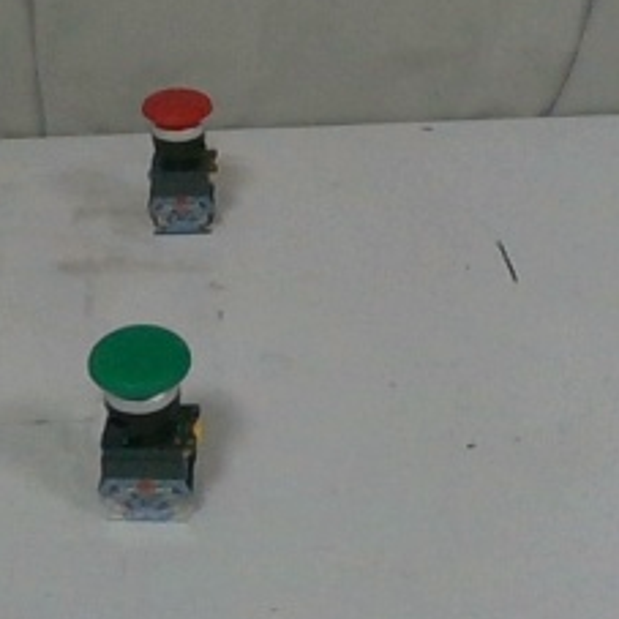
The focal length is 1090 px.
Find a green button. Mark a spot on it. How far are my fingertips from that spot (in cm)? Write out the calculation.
Where the fingertips would meet: pixel (297, 439), depth ≈ 10.0 cm
Green button: pixel (140, 361), depth ≈ 39.9 cm
Ahead = object depth − fingertip depth = 39.9 − 10.0 = 29.9 cm
Right of the fingertips ≈ -3.4 cm
Down from the fingertips ≈ 3.8 cm
Distance = √(ahead² + right² + down²) = √(29.9² + (-3.4)² + 3.8²) = 30.3 cm
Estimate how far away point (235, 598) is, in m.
0.399
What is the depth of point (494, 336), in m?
0.527
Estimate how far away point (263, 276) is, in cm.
57.4
